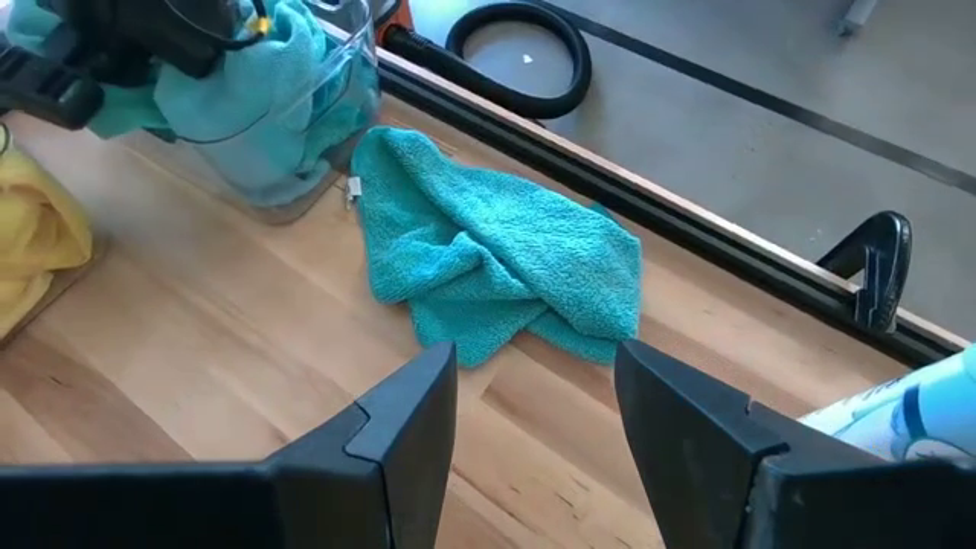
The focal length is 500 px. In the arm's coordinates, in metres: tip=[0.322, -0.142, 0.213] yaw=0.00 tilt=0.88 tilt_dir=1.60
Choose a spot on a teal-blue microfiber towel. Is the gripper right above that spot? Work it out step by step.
Teal-blue microfiber towel: pixel (504, 260)
Where the gripper would land: (529, 486)
Offset right in the image ≈ -0.014 m
Offset up in the image ≈ 0.143 m
Image right, in the arm's axes = (cos(yaw), sin(yaw)) = (cos(0.00), sin(0.00)) = (1.000, 0.000)
Image up, in the arm's axes = (-sin(yaw), cos(yaw)) = (0.000, 1.000)
Move = offset right × image right + offset up × image up = -0.014 × (1.000, 0.000) + 0.143 × (0.000, 1.000) = (-0.014, 0.143) m
New position = tip + move = (0.322, -0.142) + (-0.014, 0.143) = (0.308, 0.001) m
Distance to move = √((-0.014)² + 0.143²) = 0.144 m
Lined up (within 0.02 m)? 0.144 ≥ 0.02, so no
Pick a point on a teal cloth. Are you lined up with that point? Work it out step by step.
Teal cloth: pixel (285, 99)
Where the gripper would land: (529, 486)
Offset right in the image ≈ -0.161 m
Offset up in the image ≈ 0.234 m
Image right, in the arm's axes = (cos(yaw), sin(yaw)) = (cos(0.00), sin(0.00)) = (1.000, 0.000)
Image up, in the arm's axes = (-sin(yaw), cos(yaw)) = (0.000, 1.000)
Move = offset right × image right + offset up × image up = -0.161 × (1.000, 0.000) + 0.234 × (0.000, 1.000) = (-0.161, 0.234) m
New position = tip + move = (0.322, -0.142) + (-0.161, 0.234) = (0.161, 0.092) m
Distance to move = √((-0.161)² + 0.234²) = 0.284 m
Lined up (within 0.02 m)? 0.284 ≥ 0.02, so no
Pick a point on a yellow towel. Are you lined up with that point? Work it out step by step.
Yellow towel: pixel (46, 234)
Where the gripper would land: (529, 486)
Offset right in the image ≈ -0.338 m
Offset up in the image ≈ 0.160 m
Image right, in the arm's axes = (cos(yaw), sin(yaw)) = (cos(0.00), sin(0.00)) = (1.000, 0.000)
Image up, in the arm's axes = (-sin(yaw), cos(yaw)) = (0.000, 1.000)
Move = offset right × image right + offset up × image up = -0.338 × (1.000, 0.000) + 0.160 × (0.000, 1.000) = (-0.338, 0.160) m
New position = tip + move = (0.322, -0.142) + (-0.338, 0.160) = (-0.016, 0.018) m
Distance to move = √((-0.338)² + 0.160²) = 0.374 m
Lined up (within 0.02 m)? 0.374 ≥ 0.02, so no
